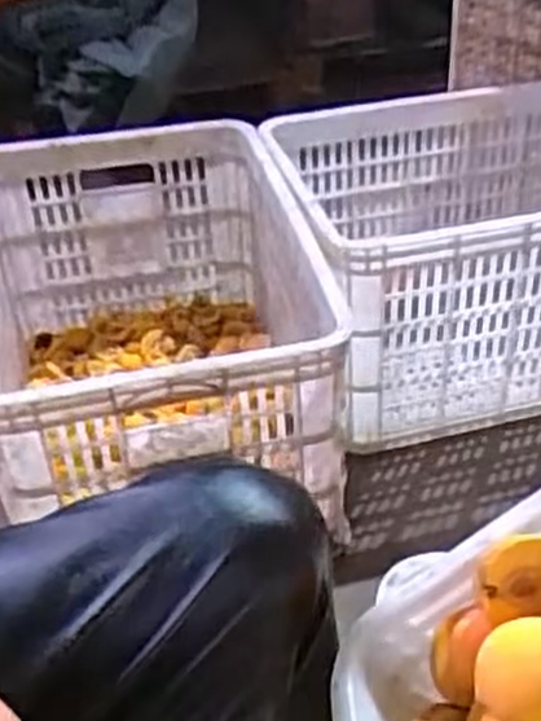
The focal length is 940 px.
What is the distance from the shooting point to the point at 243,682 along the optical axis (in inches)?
17.98

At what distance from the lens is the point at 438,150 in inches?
50.59

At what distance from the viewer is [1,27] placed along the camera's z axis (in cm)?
164.9

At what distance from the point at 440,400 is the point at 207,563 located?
29.47 inches

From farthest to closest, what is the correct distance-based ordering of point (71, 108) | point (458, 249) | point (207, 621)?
1. point (71, 108)
2. point (458, 249)
3. point (207, 621)

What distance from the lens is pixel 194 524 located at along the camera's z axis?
449mm

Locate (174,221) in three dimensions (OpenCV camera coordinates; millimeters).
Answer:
(-123, -176, 1265)

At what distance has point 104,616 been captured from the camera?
43.4 centimetres

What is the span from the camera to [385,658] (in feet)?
1.75

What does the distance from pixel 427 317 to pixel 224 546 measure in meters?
0.63

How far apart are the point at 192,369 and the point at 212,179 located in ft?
1.59

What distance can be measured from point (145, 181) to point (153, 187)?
0.01 m

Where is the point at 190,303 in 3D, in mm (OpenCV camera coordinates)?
(-106, -74, 1312)

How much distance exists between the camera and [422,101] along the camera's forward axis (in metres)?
1.26

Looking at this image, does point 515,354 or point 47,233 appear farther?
point 47,233

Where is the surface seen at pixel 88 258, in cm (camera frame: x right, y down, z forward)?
(-23.3, -12.8, 126.3)

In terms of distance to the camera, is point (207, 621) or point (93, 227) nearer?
point (207, 621)

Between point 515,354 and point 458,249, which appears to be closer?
point 458,249

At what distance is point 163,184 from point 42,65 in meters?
0.58

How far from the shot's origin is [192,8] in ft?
5.70

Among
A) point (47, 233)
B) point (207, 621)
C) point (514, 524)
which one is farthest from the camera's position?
point (47, 233)

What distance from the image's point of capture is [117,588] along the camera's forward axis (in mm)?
436

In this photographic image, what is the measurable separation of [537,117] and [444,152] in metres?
0.13
